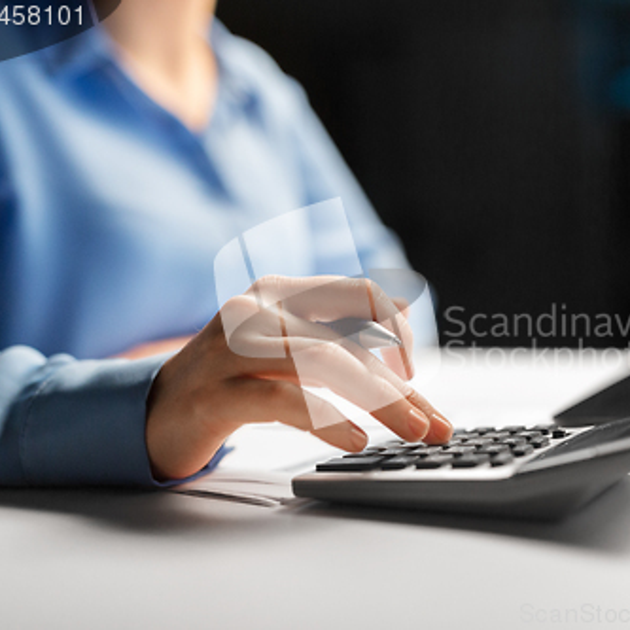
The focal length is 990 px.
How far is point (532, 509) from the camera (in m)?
0.39
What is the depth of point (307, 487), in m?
0.44
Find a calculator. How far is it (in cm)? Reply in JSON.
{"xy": [502, 468], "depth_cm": 40.3}
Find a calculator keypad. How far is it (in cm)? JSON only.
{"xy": [453, 451], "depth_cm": 43.7}
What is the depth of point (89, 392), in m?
0.49
